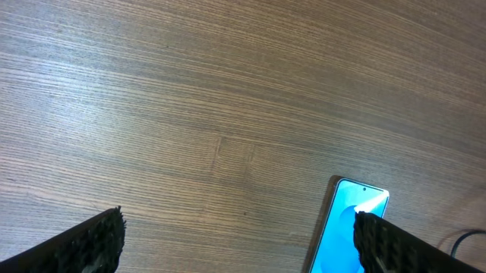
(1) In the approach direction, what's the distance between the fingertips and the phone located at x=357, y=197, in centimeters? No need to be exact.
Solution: About 16 cm
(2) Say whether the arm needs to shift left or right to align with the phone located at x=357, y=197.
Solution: Right
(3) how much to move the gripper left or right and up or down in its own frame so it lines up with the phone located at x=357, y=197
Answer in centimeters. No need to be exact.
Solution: Right by 13 cm / down by 12 cm
